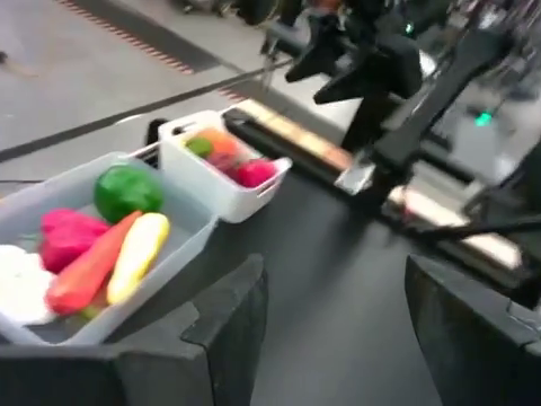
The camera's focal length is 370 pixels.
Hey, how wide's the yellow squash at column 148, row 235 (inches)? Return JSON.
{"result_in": 1.4}

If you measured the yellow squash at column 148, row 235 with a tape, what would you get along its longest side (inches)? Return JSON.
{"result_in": 4.6}

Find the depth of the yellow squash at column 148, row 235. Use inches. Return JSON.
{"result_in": 17.1}

